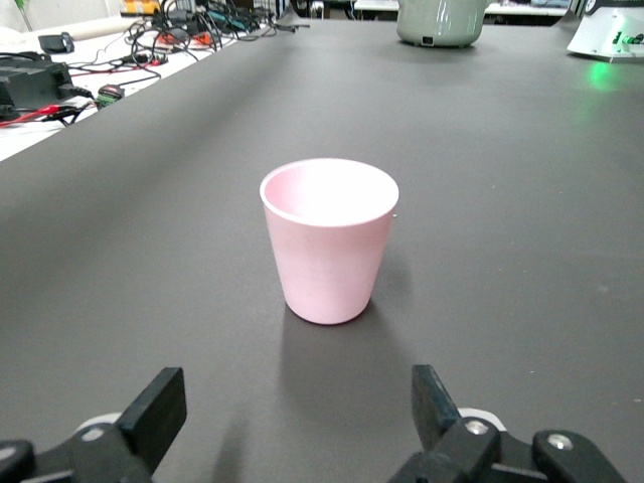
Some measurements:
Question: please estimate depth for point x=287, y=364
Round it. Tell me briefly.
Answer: About 22 cm.

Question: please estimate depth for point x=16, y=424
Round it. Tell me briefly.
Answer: About 19 cm.

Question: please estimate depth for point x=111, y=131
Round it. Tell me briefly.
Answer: About 52 cm.

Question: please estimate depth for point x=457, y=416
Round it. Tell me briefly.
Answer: About 12 cm.

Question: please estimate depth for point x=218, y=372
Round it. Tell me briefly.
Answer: About 21 cm.

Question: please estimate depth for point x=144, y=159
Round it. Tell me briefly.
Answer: About 44 cm.

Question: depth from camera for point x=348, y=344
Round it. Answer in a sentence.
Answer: It's 23 cm away.

